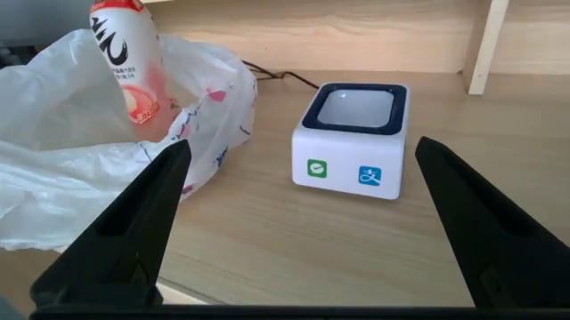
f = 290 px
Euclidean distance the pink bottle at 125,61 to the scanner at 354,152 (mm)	271
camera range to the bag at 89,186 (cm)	24
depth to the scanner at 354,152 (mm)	245
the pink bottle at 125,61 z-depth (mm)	322
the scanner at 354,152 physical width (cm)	9
